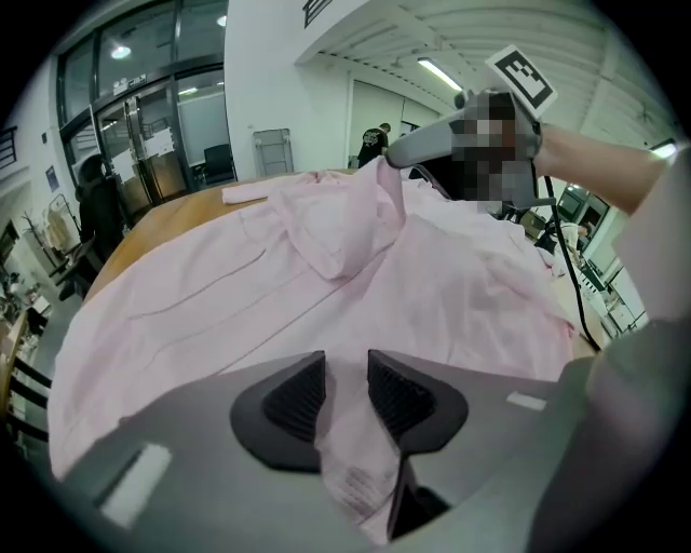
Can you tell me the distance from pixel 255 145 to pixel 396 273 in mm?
3468

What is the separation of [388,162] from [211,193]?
0.534 meters

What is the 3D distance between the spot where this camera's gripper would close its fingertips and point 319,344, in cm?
2.6

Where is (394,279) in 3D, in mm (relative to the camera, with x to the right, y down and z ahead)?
(51, 6, 157)

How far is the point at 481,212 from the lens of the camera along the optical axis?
1.197 feet

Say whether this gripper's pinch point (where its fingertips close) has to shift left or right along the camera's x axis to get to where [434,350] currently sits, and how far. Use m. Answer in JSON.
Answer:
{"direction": "right", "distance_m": 0.064}

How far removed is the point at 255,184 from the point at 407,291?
48.6cm

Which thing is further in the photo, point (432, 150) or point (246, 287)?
point (246, 287)

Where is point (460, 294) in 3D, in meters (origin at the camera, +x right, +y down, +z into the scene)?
(0.116, 0.021, 0.140)

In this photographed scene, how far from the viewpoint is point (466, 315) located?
0.126 meters

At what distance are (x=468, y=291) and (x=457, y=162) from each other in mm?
130

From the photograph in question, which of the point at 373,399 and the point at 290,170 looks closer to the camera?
the point at 373,399

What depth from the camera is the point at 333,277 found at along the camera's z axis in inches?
6.25

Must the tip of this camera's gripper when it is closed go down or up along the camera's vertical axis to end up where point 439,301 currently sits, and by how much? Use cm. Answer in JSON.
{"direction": "up", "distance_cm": 2.7}

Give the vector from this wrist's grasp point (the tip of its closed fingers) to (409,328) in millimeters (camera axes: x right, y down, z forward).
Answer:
(45, -9, 11)

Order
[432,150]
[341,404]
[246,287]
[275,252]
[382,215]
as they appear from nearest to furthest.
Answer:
[341,404] → [432,150] → [246,287] → [275,252] → [382,215]

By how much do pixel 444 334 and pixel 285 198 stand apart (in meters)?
0.311

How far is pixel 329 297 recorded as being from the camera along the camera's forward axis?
145 millimetres

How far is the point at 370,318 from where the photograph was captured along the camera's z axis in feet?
0.430

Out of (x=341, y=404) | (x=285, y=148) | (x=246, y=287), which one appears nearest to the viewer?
(x=341, y=404)

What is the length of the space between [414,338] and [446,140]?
0.535ft

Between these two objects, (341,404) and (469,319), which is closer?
(341,404)

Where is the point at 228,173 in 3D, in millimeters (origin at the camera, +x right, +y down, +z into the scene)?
(-2098, -1841, 2345)

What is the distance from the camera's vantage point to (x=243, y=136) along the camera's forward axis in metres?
2.082

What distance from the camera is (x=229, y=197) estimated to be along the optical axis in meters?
0.333

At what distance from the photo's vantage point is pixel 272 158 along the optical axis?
251.7 cm

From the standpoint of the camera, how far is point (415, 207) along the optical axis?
1.076 ft
